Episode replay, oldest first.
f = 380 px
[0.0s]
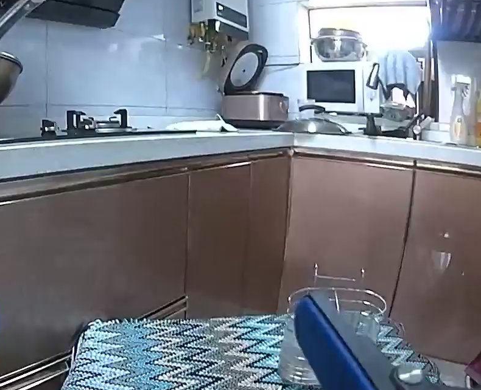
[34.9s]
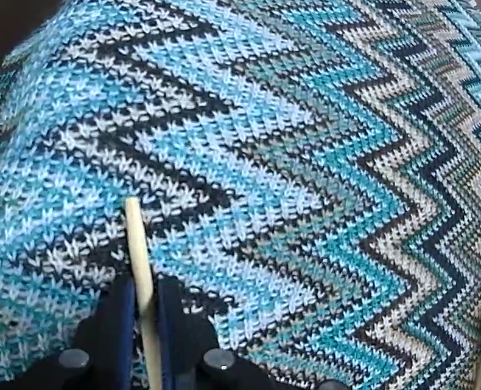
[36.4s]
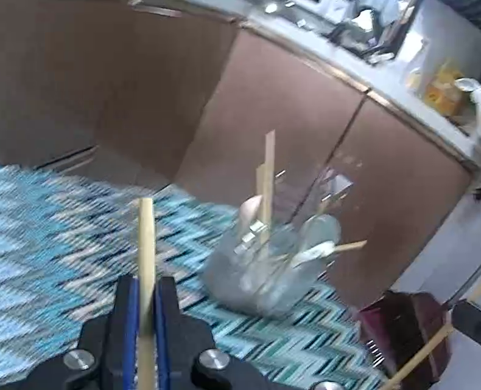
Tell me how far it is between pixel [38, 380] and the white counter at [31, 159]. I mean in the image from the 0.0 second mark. About 39.1 cm apart.
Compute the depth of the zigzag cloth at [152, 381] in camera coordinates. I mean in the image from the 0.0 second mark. I'd estimate 49.4 cm.
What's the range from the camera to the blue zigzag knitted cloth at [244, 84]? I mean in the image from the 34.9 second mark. The depth is 15.7 cm.
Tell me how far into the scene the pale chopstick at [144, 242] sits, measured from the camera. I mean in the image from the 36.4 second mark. Somewhere near 12.4 cm.
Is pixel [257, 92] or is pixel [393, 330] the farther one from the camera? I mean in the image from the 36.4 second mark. The more distant is pixel [257, 92].
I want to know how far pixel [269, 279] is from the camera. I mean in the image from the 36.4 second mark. That's 46.1 cm.
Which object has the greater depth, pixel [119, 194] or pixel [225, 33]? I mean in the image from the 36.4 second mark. Pixel [225, 33] is deeper.
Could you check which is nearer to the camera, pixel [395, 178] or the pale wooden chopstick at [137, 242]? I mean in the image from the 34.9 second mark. I'd say the pale wooden chopstick at [137, 242].
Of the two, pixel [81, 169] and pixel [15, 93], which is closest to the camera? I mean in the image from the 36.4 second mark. Pixel [15, 93] is the nearer one.
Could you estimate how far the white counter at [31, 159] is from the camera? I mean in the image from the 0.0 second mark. About 47.5 cm.
